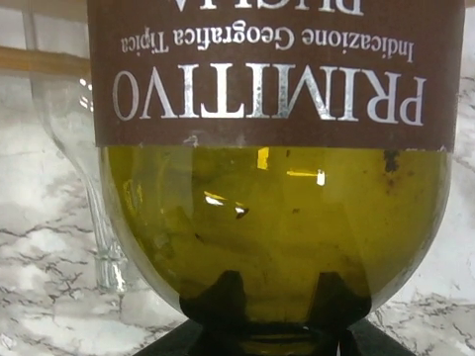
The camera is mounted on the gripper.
The gap between the jaw tips and the wine bottle is about 9.2 centimetres.
